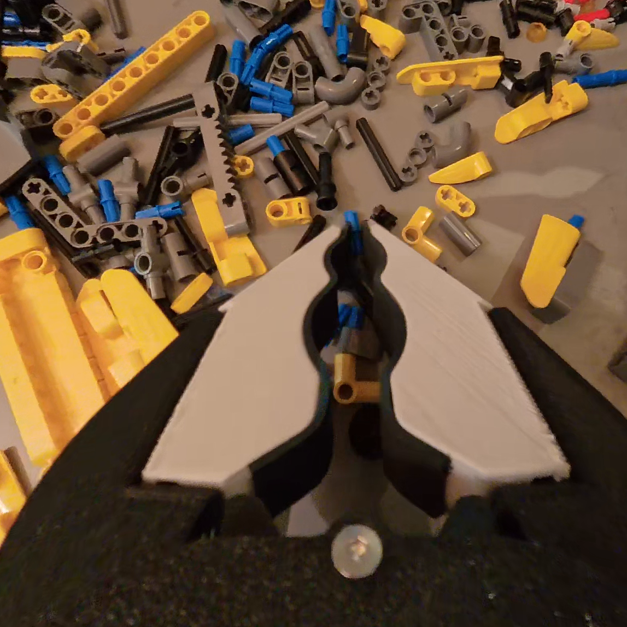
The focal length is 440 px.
How far away does point (187,522) sit from the point where this was shot?
64mm

Find the depth of point (561,493).
62mm

which is nearer, point (146,347) or point (215,481)
point (215,481)

Measure point (606,121) to point (198,46), straight line.
166mm

What distance is point (198,46) from the camera at?
170mm

